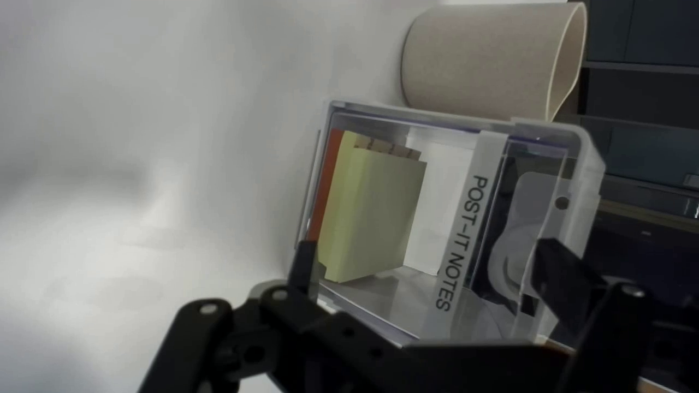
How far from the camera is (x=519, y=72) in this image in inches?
9.17

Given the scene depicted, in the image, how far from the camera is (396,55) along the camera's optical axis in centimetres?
27.9

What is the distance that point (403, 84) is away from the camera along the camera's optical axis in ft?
0.94

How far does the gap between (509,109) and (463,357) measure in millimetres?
195

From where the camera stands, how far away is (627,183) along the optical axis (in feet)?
15.36

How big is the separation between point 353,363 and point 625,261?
18.873 ft

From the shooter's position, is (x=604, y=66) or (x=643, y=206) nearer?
(x=604, y=66)

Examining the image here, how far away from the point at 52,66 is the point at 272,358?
11.4 centimetres

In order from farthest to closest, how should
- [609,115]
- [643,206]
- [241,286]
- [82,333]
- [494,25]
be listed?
[643,206] > [609,115] > [494,25] > [241,286] > [82,333]

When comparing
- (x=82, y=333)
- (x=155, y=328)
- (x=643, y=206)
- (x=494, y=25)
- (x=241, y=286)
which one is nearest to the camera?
(x=82, y=333)

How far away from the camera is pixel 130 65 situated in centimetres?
14.5

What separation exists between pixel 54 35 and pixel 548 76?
8.91 inches

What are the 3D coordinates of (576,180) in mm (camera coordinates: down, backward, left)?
(-7, -154, -86)

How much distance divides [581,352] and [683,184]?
559.5 cm

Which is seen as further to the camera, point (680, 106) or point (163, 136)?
point (680, 106)

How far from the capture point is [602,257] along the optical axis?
4902mm

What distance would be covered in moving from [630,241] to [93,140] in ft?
19.00

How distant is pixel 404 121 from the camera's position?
198 mm

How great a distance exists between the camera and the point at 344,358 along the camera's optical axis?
0.08 meters

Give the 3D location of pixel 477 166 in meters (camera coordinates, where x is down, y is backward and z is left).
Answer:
(-0.014, -0.170, -0.053)

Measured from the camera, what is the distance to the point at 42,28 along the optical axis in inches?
4.82

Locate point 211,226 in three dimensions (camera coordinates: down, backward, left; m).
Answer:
(0.013, -0.192, 0.068)

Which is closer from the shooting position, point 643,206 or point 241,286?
point 241,286
